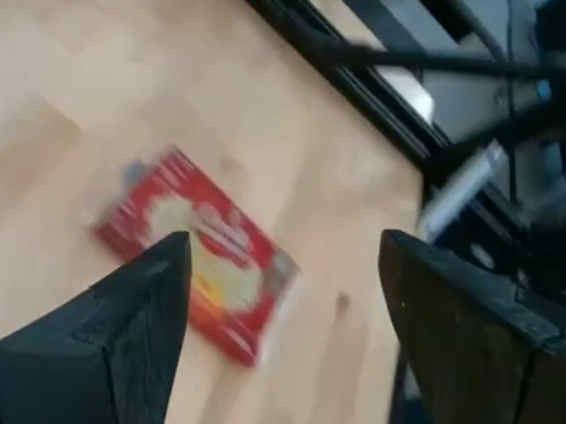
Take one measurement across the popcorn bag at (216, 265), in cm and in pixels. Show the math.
Physical size ~ 15.6 cm
Edge pixels: (130, 185), (271, 317)
Size in the image = sqrt((271 - 130)**2 + (317 - 185)**2) = 193 px
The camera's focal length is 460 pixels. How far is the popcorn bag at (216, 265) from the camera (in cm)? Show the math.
Distance from the camera = focal length * physical size / size in the image = 460 * 15.6 / 193 = 37.2 cm
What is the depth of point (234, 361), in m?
0.353
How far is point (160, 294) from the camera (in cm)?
7.9
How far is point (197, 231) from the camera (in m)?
0.363
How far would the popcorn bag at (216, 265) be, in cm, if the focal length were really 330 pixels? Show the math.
Distance from the camera = focal length * physical size / size in the image = 330 * 15.6 / 193 = 26.7 cm
